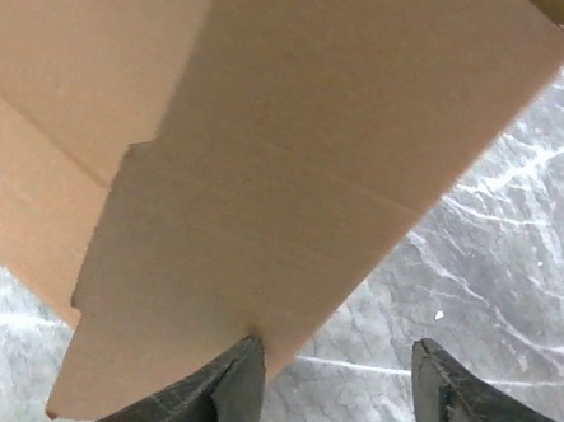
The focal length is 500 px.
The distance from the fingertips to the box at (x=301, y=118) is 2.6 in.
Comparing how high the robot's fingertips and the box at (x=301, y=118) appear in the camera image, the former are lower.
